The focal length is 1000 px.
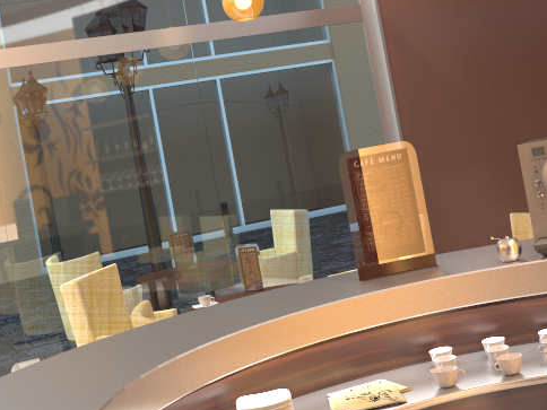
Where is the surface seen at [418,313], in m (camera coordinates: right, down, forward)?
(0.43, 0.32, 2.99)

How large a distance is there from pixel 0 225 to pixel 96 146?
0.91m

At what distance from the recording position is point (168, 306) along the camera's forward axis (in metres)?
7.80

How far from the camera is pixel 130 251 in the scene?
7.70 metres

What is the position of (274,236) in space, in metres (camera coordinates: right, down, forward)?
(0.01, 0.25, 8.12)

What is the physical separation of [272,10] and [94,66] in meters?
1.55

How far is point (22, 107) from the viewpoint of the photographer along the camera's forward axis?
742 cm

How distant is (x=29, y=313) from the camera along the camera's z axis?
7.43 m

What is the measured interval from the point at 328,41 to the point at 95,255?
2.61 m

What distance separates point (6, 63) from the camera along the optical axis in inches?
290

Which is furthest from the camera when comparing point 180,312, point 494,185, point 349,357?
point 180,312

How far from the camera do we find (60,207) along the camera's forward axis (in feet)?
24.7

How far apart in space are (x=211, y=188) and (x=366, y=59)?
5.77 ft

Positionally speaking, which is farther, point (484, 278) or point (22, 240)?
point (22, 240)

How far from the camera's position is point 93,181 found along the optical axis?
760 cm

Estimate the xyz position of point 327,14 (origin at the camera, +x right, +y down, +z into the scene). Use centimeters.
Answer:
(45, -160, 830)

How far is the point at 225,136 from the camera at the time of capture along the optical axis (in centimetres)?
798

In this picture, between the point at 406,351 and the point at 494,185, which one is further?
the point at 494,185

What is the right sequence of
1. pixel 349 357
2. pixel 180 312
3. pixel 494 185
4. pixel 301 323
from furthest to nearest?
1. pixel 180 312
2. pixel 494 185
3. pixel 349 357
4. pixel 301 323

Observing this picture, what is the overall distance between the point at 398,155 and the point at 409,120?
5129mm

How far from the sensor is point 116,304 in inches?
254

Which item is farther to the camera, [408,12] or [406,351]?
[408,12]

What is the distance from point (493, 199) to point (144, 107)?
2.74 metres
